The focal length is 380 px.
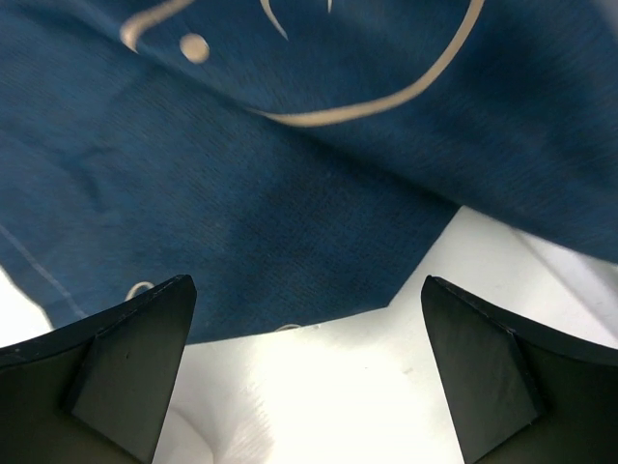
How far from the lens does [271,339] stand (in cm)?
20.3

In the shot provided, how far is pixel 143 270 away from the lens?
19.2 centimetres

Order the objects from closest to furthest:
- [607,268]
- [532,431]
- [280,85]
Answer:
[532,431]
[280,85]
[607,268]

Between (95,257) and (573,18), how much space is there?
0.234 metres

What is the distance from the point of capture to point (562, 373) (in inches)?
2.56

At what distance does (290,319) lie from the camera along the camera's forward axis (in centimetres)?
19.1

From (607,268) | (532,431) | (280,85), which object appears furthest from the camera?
(607,268)

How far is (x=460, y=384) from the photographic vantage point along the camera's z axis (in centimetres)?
11.0

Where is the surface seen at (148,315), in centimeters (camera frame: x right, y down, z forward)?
(-4.5, 2.4, 10.8)

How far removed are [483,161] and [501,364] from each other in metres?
0.101

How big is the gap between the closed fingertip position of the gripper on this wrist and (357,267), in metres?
0.048

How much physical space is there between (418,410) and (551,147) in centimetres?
14.5

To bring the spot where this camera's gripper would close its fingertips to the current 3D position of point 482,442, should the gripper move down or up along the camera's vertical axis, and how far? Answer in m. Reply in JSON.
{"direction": "down", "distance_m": 0.033}

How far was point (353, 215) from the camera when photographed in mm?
187

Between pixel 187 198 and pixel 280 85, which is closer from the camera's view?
pixel 280 85

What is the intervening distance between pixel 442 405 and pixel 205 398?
0.423 ft

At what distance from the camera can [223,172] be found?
19.0cm

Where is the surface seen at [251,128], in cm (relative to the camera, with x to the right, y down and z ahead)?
(-2.6, -5.0, 18.6)

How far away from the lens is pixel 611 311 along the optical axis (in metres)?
0.190

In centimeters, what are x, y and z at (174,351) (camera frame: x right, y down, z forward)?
(-4.4, 4.1, 12.8)

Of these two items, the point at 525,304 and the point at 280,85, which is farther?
the point at 525,304

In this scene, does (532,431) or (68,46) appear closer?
(532,431)

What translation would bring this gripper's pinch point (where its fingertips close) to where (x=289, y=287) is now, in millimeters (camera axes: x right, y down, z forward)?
(-8, 8, 41)

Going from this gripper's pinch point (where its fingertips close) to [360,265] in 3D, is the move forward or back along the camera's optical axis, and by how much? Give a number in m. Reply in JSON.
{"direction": "forward", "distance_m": 0.040}

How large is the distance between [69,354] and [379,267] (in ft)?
0.468

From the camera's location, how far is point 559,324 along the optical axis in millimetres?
192

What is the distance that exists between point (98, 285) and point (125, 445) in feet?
0.387
